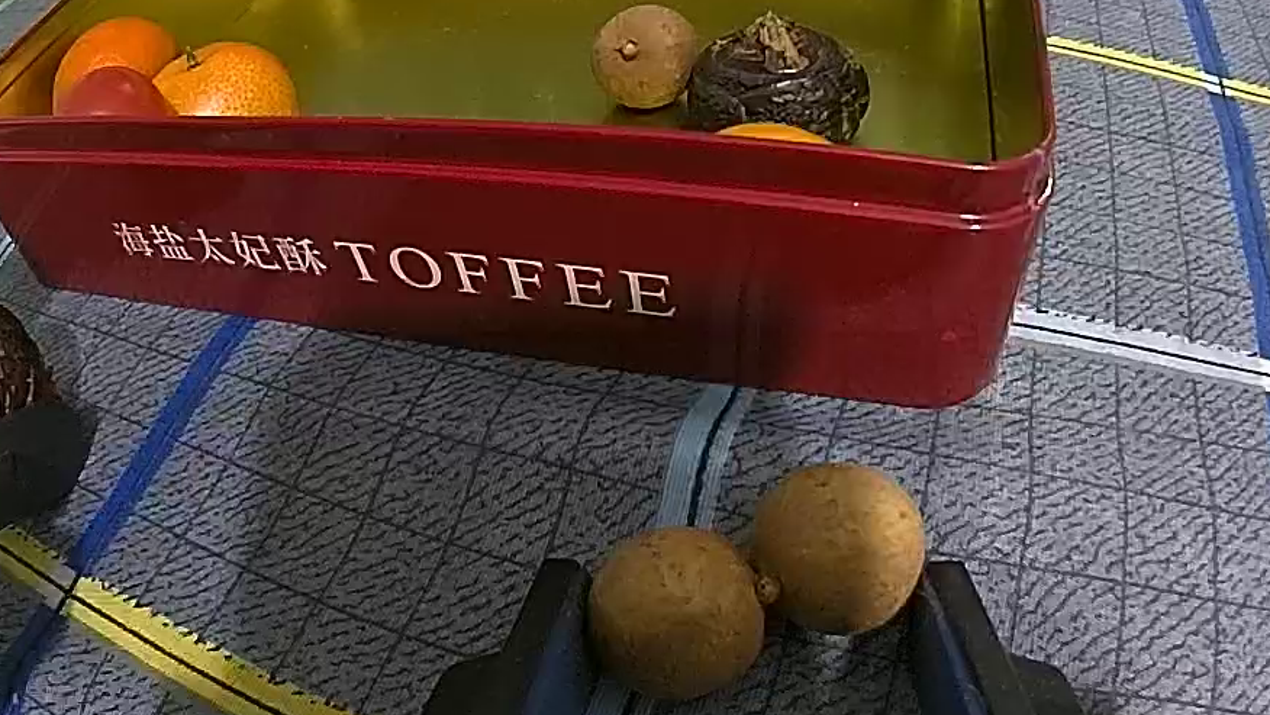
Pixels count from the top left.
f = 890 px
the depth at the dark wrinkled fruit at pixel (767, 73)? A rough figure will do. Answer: 18 centimeters.
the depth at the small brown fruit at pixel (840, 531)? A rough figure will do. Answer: 11 centimeters.
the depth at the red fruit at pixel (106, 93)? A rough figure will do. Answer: 14 centimeters.
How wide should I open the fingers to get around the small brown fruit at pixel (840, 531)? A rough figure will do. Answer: 2 centimeters.
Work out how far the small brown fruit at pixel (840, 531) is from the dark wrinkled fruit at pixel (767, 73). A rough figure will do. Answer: 10 centimeters.
